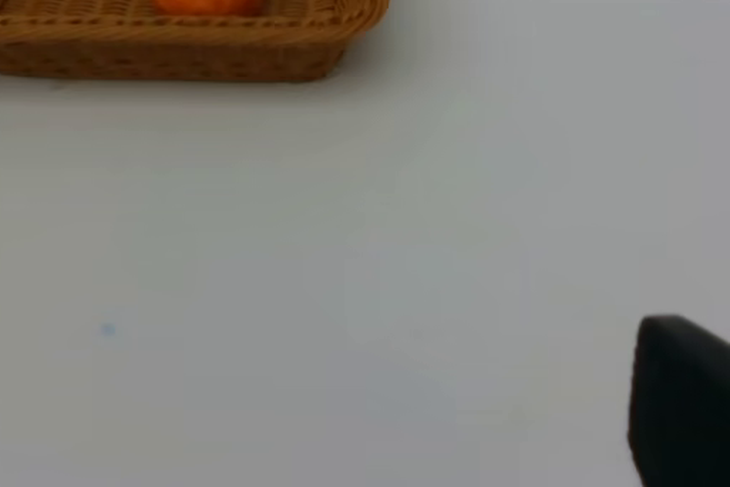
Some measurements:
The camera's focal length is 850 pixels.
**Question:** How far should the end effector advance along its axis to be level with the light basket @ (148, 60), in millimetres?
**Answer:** about 405 millimetres

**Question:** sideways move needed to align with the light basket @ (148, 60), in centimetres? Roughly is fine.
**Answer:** 8 centimetres to the left

